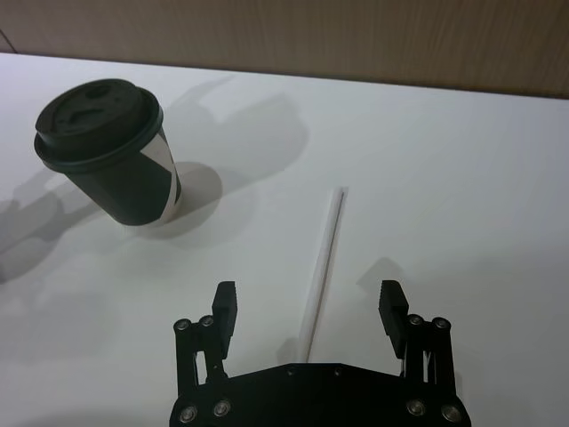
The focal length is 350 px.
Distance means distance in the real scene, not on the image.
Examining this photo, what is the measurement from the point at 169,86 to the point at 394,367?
1.358 feet

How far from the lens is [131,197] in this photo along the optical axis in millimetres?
262

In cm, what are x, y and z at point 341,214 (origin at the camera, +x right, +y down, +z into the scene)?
(4.6, 0.1, 29.2)

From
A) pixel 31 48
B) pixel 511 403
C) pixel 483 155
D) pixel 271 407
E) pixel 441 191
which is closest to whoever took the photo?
pixel 271 407

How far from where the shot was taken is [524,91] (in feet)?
1.177

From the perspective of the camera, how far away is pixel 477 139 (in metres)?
0.330

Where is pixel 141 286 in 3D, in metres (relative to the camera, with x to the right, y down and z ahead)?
(-0.112, 0.056, 0.270)

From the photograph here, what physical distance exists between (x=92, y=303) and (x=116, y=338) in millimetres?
39

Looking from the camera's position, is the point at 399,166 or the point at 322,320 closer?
the point at 322,320

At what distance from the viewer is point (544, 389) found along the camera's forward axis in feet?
0.653

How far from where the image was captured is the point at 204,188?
0.329 m

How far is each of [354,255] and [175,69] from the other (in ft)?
1.220

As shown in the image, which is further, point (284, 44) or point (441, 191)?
point (284, 44)

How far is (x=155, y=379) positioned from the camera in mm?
225

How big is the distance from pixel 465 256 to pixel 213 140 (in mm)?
264

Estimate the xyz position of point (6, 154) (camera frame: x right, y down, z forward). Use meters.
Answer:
(-0.325, -0.069, 0.402)

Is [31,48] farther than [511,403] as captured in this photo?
Yes

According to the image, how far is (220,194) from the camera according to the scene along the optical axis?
1.055ft

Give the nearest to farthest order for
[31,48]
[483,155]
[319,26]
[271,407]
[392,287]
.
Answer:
[271,407]
[392,287]
[483,155]
[319,26]
[31,48]

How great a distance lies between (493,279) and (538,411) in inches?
3.18

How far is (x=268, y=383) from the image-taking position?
108mm

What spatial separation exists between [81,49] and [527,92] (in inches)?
23.13

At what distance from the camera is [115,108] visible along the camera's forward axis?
0.776 feet
